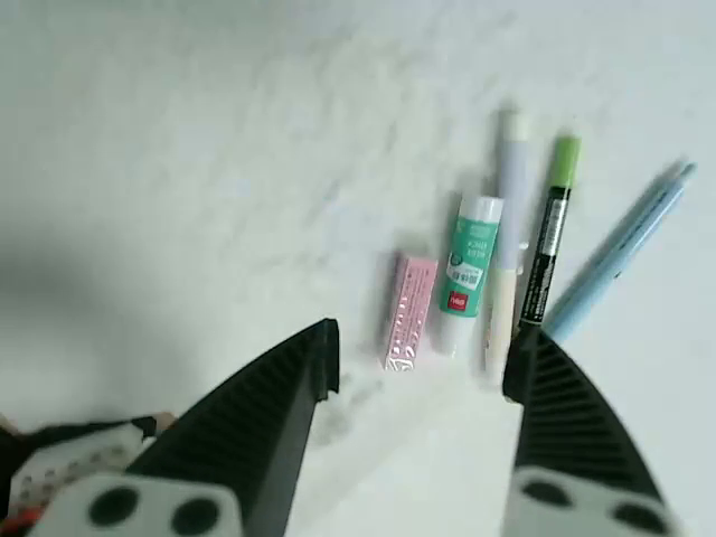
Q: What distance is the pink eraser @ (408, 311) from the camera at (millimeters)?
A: 255 millimeters
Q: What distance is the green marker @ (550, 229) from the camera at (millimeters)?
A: 260 millimeters
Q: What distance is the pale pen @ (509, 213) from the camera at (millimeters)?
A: 258 millimeters
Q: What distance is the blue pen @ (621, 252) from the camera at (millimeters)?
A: 270 millimeters
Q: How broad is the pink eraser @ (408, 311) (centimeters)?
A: 1.9 centimeters
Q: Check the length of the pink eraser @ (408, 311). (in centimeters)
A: 6.1 centimeters
